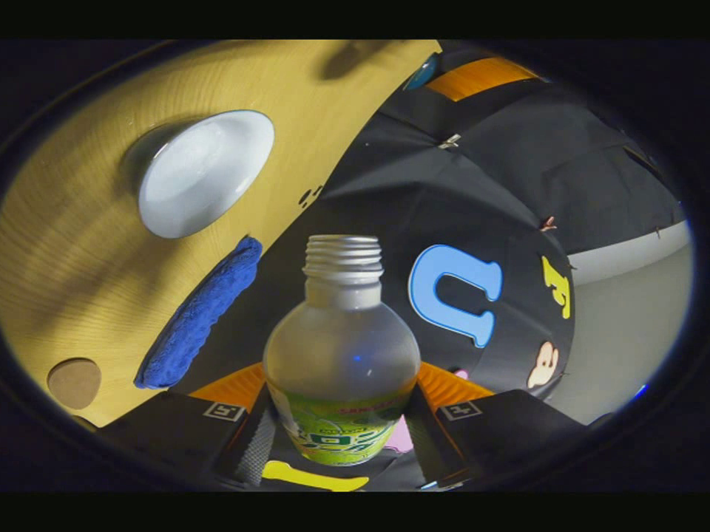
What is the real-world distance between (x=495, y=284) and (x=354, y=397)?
63.2cm

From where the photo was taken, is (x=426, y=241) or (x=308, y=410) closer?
(x=308, y=410)

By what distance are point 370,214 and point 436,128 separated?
415 mm

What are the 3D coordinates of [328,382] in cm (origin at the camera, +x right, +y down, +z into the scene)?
(-0.9, 4.7, 6.9)

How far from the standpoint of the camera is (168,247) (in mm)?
146

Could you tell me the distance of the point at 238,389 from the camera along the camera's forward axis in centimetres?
8.3

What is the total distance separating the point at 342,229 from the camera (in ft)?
1.99

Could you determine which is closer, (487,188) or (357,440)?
(357,440)

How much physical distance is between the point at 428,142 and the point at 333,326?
2.288 ft

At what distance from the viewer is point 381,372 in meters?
0.07

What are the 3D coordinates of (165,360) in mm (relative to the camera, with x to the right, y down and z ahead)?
(-245, 133, 177)

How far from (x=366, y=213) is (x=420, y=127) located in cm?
39.2

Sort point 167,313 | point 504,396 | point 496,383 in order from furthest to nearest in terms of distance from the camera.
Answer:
point 496,383 > point 167,313 > point 504,396

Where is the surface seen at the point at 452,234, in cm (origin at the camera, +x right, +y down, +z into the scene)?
(27.9, -10.6, 59.2)

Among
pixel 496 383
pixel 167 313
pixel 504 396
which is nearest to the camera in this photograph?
pixel 504 396

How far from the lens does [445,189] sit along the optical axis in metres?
0.57

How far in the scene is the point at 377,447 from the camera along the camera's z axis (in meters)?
0.09

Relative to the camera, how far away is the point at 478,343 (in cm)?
47.9

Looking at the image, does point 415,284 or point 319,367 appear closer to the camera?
point 319,367

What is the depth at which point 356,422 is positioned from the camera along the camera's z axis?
0.235 ft

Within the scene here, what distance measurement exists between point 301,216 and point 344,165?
222 millimetres

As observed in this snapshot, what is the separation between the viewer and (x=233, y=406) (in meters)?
0.06

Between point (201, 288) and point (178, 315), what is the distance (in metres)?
0.05
